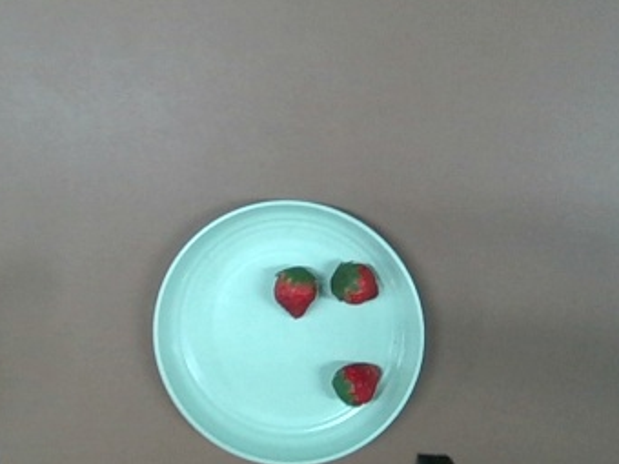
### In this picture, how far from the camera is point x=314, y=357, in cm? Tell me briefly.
From the lens, point x=314, y=357 is about 53.9 cm away.

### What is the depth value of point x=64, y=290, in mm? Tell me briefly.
The distance between the lens and point x=64, y=290 is 543 mm.

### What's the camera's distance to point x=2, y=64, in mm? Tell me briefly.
The distance between the lens and point x=2, y=64 is 526 mm.

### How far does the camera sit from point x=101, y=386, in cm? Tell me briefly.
Point x=101, y=386 sits 55.0 cm from the camera.

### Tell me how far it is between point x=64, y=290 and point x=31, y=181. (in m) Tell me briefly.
The 3D distance between point x=64, y=290 and point x=31, y=181 comes to 0.089 m.

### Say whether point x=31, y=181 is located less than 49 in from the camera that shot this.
yes

